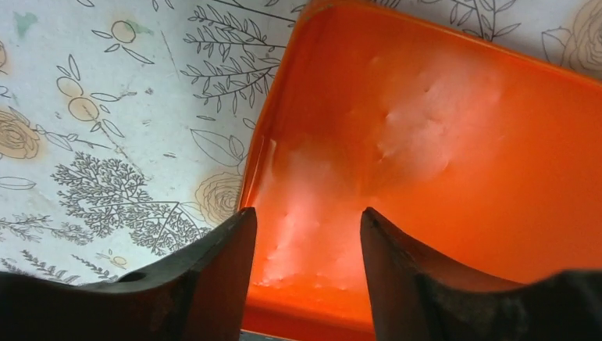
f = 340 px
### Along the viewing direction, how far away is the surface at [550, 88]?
12.6 centimeters

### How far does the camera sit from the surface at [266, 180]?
16.3 centimeters

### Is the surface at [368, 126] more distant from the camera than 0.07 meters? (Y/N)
Y

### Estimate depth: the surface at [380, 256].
10.9 centimeters

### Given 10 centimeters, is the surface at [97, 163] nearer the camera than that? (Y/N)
N

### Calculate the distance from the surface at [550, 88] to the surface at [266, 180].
12.4 centimeters

